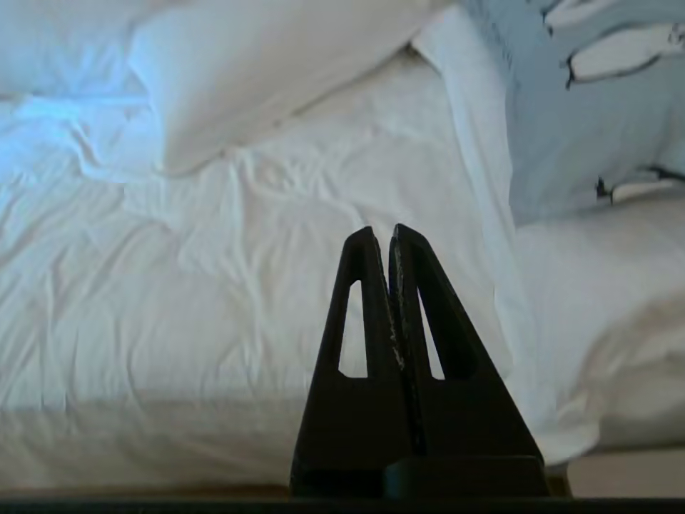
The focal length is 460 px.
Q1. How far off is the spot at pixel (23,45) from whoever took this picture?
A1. 110.8 cm

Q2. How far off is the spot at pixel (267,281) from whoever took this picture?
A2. 62.3 cm

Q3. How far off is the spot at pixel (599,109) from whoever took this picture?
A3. 42.6 cm

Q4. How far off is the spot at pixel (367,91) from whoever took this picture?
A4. 92.0 cm

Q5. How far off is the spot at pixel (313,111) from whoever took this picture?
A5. 90.1 cm

